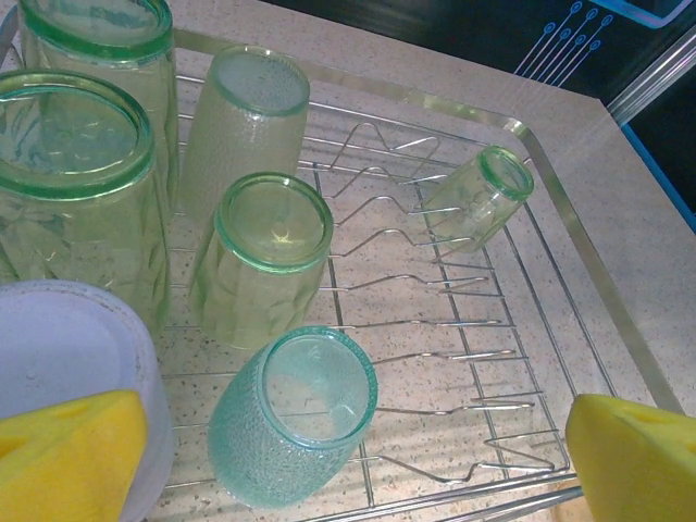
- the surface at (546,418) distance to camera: 37 centimeters
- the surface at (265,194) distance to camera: 22 centimeters
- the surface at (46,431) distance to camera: 7 centimeters
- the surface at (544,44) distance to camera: 69 centimeters
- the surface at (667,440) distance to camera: 7 centimeters
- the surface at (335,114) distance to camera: 48 centimeters
